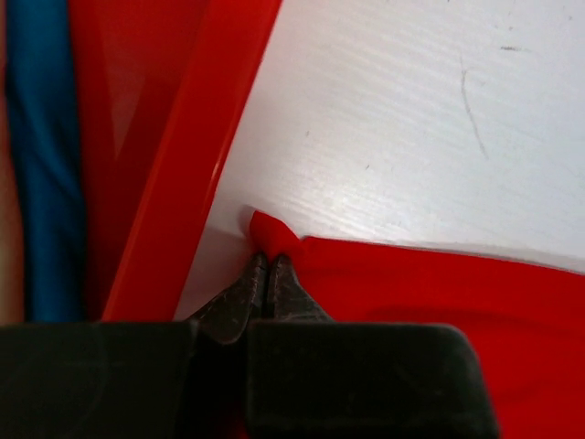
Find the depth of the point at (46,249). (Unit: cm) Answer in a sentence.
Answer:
Looking through the camera, the point at (46,249) is about 12.7 cm away.
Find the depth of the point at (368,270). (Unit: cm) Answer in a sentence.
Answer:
Looking through the camera, the point at (368,270) is about 15.7 cm away.
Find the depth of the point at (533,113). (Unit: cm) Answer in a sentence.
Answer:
Looking through the camera, the point at (533,113) is about 15.8 cm away.
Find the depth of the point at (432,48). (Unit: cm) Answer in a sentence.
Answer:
Looking through the camera, the point at (432,48) is about 14.9 cm away.
